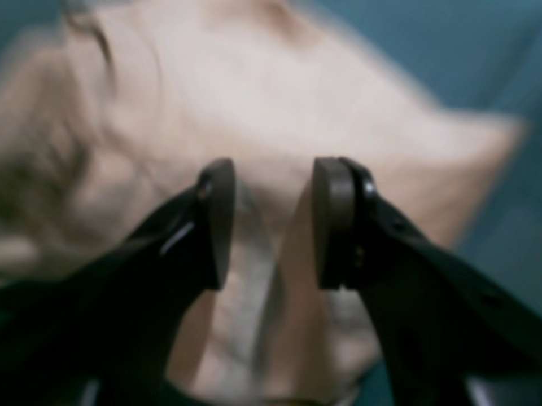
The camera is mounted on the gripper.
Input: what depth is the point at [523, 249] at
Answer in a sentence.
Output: Looking through the camera, the point at [523, 249] is about 16.1 cm away.
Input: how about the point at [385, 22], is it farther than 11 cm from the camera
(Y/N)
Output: Y
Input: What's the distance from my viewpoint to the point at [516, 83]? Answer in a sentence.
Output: Measured from the camera, the point at [516, 83] is 17.3 cm away.
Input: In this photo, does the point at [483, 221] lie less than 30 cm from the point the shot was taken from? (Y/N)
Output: Y
